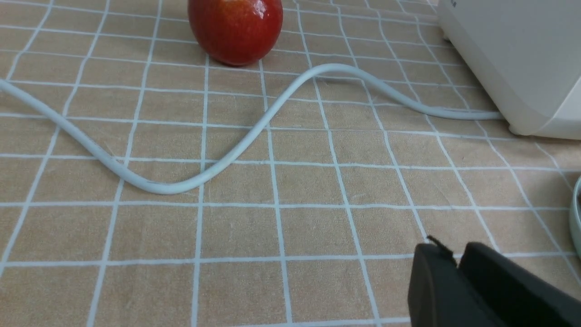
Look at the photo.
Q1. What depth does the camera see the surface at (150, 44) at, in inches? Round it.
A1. 14

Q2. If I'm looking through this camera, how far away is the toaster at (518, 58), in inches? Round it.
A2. 14

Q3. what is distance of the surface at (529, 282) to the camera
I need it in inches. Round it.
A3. 4

